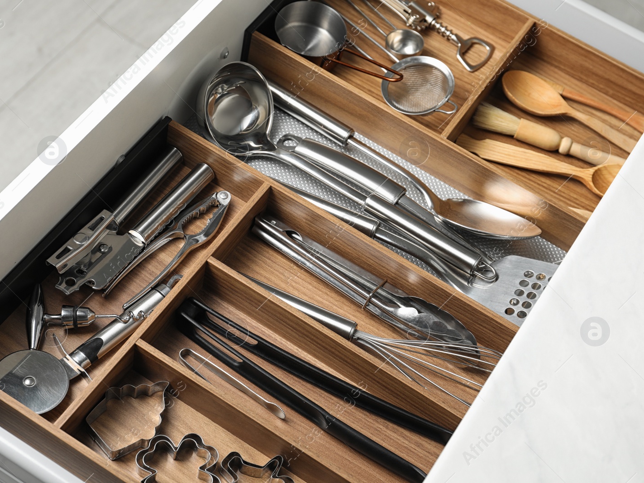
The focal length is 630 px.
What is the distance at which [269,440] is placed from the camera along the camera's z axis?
71 cm

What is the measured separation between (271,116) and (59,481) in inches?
22.3

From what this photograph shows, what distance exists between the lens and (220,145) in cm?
91

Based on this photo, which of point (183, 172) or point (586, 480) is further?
point (183, 172)

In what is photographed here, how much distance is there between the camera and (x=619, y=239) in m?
0.50

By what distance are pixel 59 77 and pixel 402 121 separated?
87 cm

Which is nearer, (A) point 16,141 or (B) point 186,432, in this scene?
(B) point 186,432

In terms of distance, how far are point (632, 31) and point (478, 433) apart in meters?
0.79

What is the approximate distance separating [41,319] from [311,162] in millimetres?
407

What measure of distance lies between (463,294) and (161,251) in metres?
0.40

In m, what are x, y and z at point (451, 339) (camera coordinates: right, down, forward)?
(0.16, 0.12, 0.80)

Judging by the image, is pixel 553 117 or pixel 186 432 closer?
pixel 186 432

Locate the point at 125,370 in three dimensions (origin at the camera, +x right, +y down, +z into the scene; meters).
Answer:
(-0.23, 0.15, 0.75)

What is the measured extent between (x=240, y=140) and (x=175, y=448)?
44 cm

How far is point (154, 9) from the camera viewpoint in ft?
4.94

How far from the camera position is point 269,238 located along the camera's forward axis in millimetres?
857

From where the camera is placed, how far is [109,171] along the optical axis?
813 mm

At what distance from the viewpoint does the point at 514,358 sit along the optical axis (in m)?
0.45

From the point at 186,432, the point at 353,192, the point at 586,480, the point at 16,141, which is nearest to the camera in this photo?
the point at 586,480

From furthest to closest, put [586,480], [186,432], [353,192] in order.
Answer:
[353,192]
[186,432]
[586,480]

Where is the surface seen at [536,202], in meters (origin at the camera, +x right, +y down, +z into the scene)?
(0.30, -0.05, 0.87)

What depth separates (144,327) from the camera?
2.39 feet

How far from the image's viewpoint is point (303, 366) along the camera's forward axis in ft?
2.53
